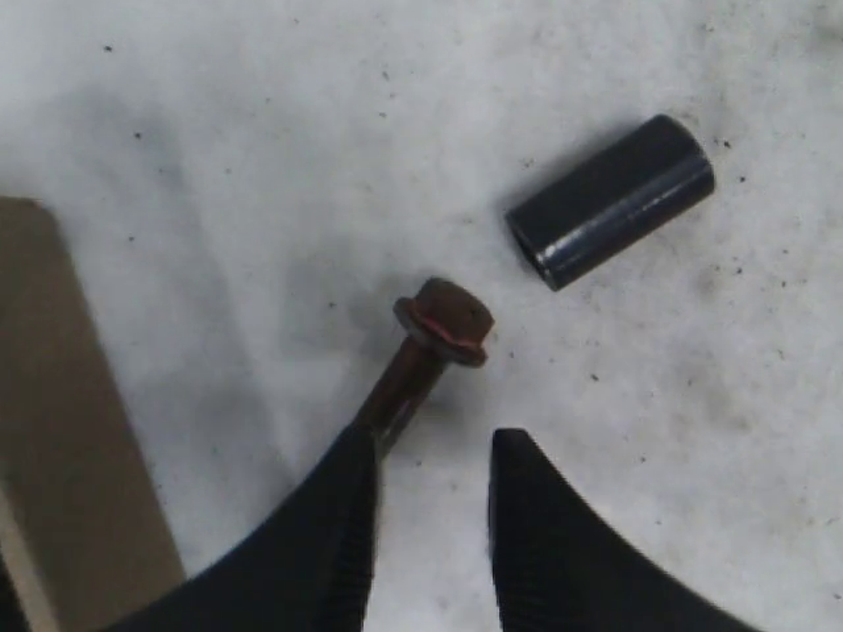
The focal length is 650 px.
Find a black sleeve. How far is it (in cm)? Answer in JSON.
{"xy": [609, 200], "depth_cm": 11.7}
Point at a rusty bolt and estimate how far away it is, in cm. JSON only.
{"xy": [441, 331], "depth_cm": 11.9}
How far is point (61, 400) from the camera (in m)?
0.120
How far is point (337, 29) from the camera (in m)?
0.128
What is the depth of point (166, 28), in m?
0.130
